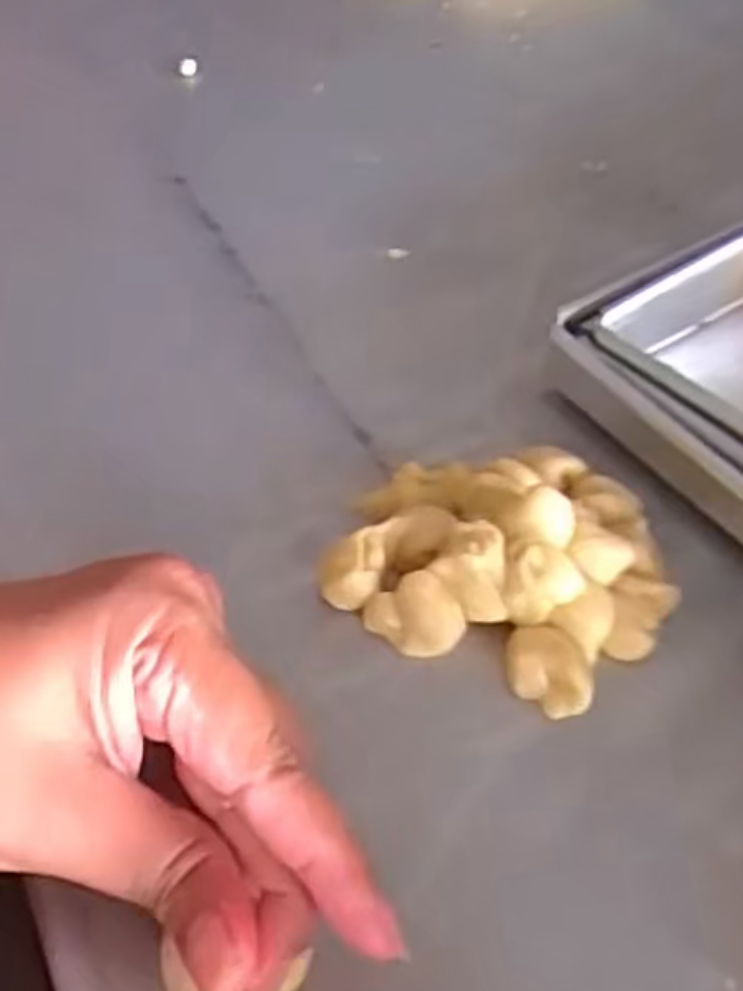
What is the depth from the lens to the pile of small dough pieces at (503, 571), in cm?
33.1
